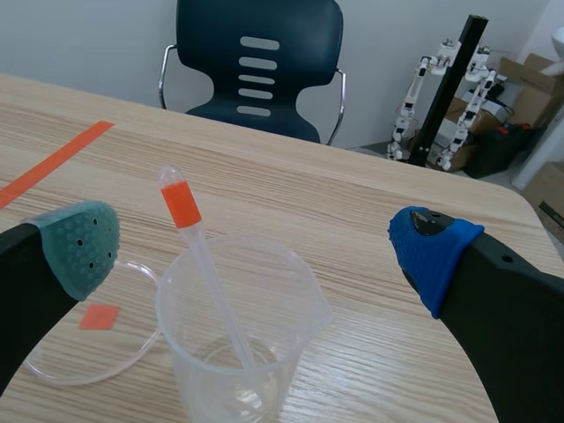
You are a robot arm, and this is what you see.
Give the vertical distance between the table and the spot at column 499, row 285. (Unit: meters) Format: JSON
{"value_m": 0.176}
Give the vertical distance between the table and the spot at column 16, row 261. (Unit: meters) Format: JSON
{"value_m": 0.164}
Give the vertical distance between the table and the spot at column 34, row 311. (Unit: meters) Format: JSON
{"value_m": 0.150}
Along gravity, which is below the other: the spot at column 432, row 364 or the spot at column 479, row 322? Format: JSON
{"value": "spot at column 432, row 364"}
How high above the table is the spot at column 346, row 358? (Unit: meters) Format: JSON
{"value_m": 0.000}
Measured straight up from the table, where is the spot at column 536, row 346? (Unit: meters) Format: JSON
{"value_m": 0.174}
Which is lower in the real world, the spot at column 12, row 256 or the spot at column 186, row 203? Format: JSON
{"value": "spot at column 186, row 203"}
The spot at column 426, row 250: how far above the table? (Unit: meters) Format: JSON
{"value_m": 0.164}
